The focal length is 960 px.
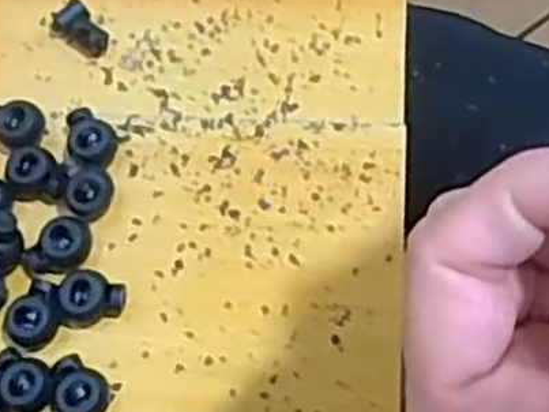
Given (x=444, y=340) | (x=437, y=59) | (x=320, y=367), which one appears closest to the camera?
(x=444, y=340)

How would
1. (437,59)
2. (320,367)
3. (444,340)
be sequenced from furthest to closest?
(437,59)
(320,367)
(444,340)

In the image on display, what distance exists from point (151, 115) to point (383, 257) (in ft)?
0.33

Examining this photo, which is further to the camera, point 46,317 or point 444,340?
point 46,317

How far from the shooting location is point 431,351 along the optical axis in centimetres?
17.2

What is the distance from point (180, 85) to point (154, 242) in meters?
0.06

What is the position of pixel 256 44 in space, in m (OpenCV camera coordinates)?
(-0.007, -0.061, 0.360)

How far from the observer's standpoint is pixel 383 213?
33.6cm

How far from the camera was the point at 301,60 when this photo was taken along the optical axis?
1.168 ft

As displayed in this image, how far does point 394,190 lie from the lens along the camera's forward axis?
0.34 metres

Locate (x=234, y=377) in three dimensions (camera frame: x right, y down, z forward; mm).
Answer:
(-13, 56, 323)

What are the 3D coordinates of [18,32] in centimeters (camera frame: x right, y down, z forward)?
(-9.9, -6.7, 37.0)

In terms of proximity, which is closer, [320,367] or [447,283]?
[447,283]

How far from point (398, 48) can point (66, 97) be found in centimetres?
12.5

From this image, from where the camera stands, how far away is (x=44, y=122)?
1.159ft

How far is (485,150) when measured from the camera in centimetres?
37.4

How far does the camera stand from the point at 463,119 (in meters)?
0.38

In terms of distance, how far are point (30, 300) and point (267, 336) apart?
0.08m

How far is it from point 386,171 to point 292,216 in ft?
0.12

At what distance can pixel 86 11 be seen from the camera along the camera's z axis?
1.197 ft

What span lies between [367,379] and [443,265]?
0.15 m

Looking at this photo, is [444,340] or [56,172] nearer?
[444,340]

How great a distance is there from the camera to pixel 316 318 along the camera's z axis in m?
0.33
